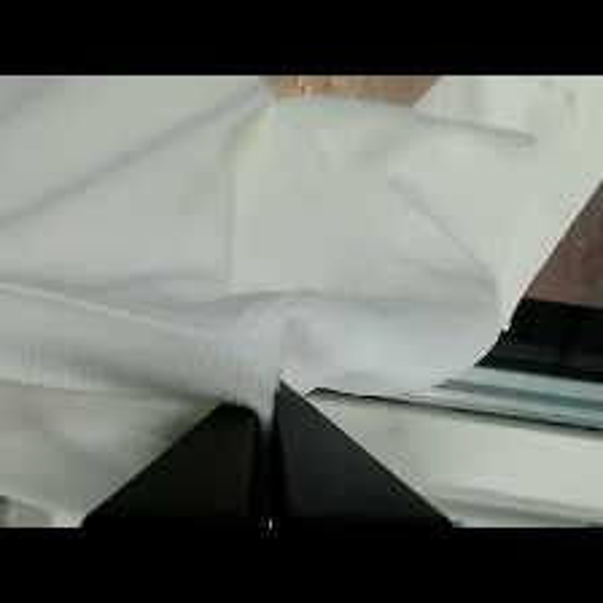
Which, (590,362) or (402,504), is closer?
(402,504)

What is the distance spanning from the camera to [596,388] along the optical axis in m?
0.49

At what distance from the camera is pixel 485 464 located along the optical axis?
50.5 centimetres

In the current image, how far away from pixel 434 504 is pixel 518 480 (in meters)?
0.07

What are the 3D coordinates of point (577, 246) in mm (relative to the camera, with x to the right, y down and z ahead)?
(234, -63, 456)

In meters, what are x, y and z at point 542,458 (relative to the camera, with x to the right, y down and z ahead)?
(0.230, 0.103, 0.503)

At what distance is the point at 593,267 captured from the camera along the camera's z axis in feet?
1.51

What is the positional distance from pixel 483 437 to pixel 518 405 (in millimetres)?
38

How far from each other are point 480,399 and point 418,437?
5.7 cm

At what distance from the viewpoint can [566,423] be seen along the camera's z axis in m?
0.50

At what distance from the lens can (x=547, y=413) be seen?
49.4 centimetres

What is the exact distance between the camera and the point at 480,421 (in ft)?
1.62

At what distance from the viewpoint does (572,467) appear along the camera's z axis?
0.50 metres

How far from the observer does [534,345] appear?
482 millimetres

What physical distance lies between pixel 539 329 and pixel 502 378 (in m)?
0.05

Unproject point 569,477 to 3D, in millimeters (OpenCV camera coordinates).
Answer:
(253, 119, 507)

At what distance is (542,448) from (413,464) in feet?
0.34

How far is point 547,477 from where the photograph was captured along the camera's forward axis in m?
0.51

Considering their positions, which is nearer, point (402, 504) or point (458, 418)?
point (402, 504)

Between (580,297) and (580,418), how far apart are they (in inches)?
3.95
